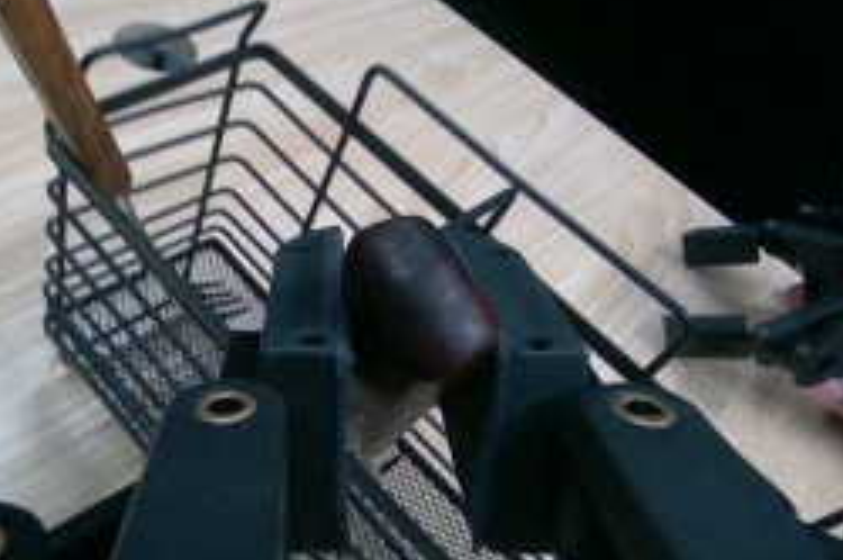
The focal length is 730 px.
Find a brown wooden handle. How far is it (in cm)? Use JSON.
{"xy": [28, 28], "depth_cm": 14.6}
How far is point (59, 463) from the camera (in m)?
0.26
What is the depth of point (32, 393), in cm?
27.5
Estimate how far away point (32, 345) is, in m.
0.29
